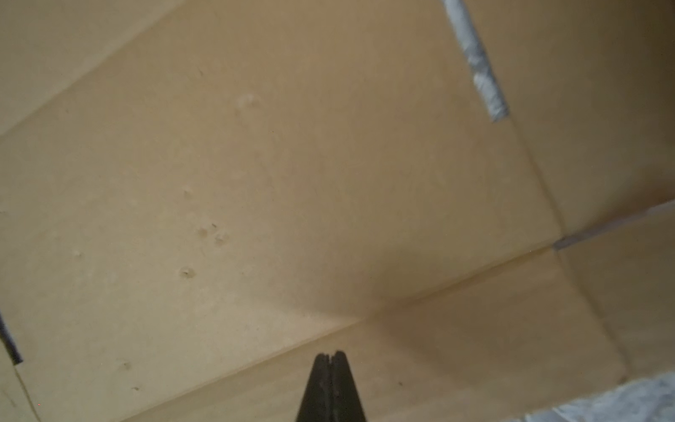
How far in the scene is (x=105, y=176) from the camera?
13.6 cm

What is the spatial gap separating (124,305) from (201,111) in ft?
0.335

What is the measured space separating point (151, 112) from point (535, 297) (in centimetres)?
18.3

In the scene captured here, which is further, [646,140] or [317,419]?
[646,140]

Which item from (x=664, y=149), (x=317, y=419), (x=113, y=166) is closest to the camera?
(x=317, y=419)

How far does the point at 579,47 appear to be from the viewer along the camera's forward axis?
108mm

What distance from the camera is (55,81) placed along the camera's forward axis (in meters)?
0.134

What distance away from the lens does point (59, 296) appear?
14.8 cm

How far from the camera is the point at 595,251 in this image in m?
0.113

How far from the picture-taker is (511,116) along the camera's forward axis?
0.113 meters

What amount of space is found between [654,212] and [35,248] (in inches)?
11.18

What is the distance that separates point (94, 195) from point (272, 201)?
9.3 centimetres

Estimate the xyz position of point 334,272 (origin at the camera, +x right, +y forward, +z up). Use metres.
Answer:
(-0.002, 0.128, -0.026)

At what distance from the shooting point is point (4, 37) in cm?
13.5

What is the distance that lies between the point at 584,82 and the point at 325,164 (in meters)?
0.103

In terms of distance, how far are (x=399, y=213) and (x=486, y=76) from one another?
0.199ft

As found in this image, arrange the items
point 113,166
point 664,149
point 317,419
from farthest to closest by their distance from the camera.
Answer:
point 113,166
point 664,149
point 317,419

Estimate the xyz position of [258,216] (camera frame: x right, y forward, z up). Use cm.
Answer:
(-3.7, 12.9, -0.2)

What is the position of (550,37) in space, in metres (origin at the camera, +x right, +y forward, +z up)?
(0.080, 0.108, 0.061)

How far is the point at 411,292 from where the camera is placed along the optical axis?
126 millimetres

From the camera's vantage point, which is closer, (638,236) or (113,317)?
(638,236)

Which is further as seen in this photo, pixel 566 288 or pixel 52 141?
pixel 52 141

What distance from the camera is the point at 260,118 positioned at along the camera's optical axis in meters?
0.124
